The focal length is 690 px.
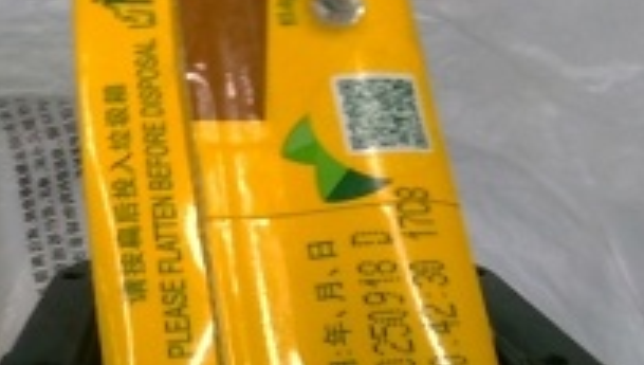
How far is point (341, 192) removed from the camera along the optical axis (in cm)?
7.4

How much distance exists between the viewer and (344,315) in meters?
0.069

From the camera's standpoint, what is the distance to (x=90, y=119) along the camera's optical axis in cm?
7.3

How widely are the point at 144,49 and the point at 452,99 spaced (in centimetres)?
10.4

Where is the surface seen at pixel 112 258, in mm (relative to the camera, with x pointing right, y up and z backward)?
(-21, -8, -67)

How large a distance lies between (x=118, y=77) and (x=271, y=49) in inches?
0.68

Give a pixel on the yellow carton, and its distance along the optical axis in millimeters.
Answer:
(283,198), 73 millimeters

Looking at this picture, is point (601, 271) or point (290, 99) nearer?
point (290, 99)

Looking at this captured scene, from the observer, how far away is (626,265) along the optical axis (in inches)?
8.31

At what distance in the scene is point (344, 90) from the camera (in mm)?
79

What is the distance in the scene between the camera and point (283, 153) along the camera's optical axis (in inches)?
2.94

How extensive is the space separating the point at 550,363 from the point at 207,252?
0.037 m

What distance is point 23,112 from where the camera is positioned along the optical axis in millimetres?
181

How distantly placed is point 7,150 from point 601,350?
17.0 centimetres

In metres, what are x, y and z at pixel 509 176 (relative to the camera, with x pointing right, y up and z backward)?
(0.053, 0.001, -0.211)

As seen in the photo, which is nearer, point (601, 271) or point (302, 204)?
point (302, 204)

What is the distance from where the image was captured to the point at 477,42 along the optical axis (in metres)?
0.153
